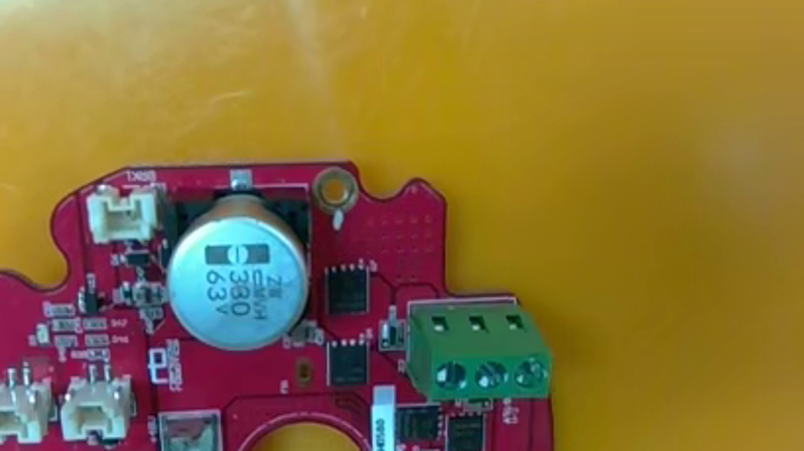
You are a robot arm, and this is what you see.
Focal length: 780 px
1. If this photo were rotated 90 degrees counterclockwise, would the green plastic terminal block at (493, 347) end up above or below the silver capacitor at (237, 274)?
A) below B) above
B) above
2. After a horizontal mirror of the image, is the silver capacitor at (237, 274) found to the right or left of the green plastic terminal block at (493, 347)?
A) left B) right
B) right
